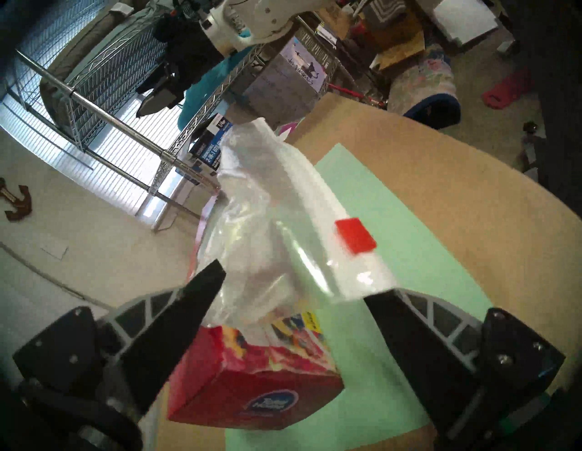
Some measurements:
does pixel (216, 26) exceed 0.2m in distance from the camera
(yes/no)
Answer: yes
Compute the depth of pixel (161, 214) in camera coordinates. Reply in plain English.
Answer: Measured from the camera, pixel (161, 214) is 1.043m away.
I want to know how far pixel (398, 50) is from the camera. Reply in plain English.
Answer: From where the picture was taken, pixel (398, 50) is about 1.470m away.
